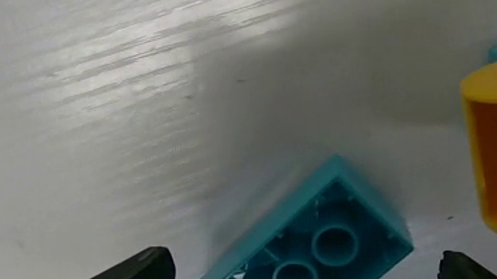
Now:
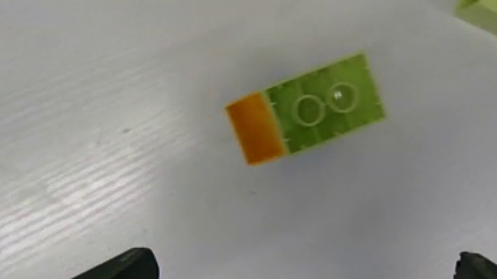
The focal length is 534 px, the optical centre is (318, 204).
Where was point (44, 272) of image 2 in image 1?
out of view
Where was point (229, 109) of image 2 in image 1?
[476, 102]
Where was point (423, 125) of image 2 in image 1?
out of view
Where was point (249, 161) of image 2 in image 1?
[490, 215]
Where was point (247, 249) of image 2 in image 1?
out of view
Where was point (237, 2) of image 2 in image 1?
out of view
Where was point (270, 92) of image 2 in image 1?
out of view
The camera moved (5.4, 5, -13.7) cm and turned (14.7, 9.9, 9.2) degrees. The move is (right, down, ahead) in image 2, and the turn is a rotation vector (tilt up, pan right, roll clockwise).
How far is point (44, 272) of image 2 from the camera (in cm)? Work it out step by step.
Same point in image 1: out of view, so can't triangulate
Depth ≈ 28.7 cm
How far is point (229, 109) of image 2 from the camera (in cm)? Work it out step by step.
Same point in image 1: (476, 102)
Lens distortion: small
With the camera's turn undone = (476, 102) rotated by (-14.7, -9.9, -9.2) degrees = (371, 226)
Disparity in x = 371 - 229 = 142 px
Pixels from centre = 371 - 318 = 53 px
Depth = (focal length * move right - pixels from centre * move ahead) / disparity = (534 * 5.4 - 53 * (-13.7)) / 142 = (2883.6 - (-726.1)) / 142 = 3609.7 / 142 = 25.4 cm
